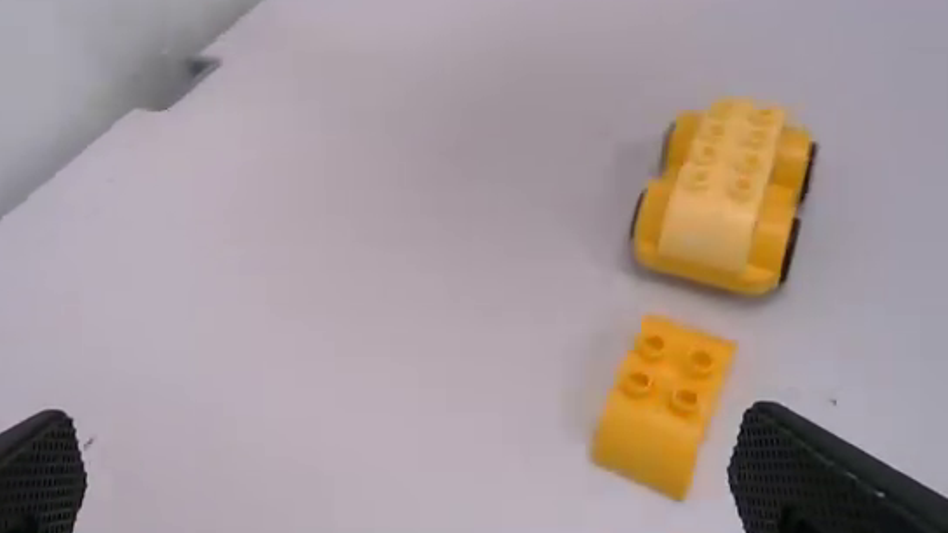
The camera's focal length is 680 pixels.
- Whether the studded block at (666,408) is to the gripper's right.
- Yes
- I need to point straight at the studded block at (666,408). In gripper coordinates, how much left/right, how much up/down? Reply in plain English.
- Aligning the claw with the studded block at (666,408) in the gripper's frame takes 8.6 cm right and 8.8 cm down.
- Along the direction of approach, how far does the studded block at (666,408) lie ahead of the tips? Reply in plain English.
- To be level with the studded block at (666,408), the gripper must still advance 10.1 cm.
